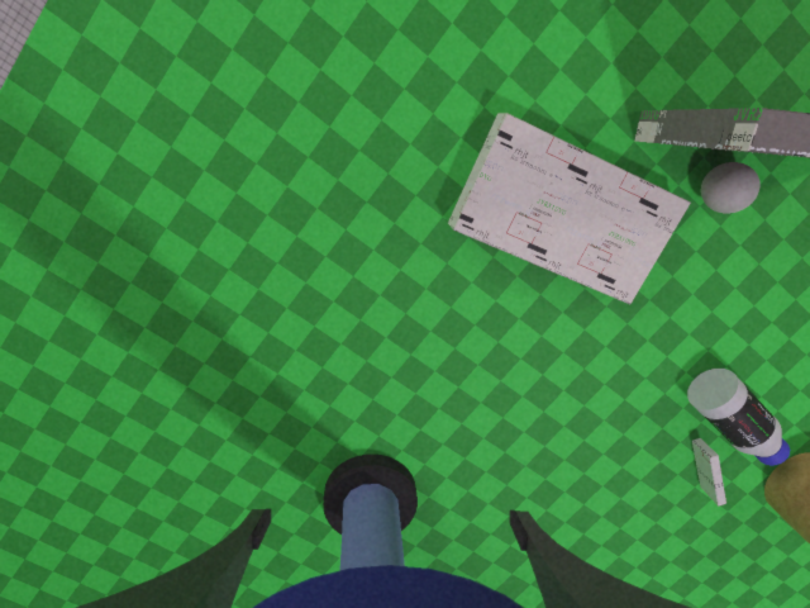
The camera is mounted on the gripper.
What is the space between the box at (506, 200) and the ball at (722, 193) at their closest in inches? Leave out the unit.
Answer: 0.7
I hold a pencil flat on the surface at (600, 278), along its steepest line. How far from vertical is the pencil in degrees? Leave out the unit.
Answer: 90
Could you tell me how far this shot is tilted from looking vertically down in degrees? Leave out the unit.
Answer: 20
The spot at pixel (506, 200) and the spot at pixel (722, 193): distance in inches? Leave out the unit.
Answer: 6.6
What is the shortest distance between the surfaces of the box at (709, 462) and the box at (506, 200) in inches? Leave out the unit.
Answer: 7.4
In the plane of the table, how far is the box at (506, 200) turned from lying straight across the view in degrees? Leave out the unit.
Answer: 23
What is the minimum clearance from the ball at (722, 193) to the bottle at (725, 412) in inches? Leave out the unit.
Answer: 5.8
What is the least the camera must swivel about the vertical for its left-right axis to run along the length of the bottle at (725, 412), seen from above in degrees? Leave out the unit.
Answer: 43
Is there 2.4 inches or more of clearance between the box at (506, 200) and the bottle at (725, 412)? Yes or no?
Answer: Yes
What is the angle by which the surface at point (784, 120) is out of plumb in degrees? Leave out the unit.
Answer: 90
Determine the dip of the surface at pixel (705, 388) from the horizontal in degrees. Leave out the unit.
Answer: 90
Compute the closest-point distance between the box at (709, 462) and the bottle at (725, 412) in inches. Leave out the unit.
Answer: 0.6
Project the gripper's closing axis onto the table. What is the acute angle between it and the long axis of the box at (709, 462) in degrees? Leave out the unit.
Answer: 69
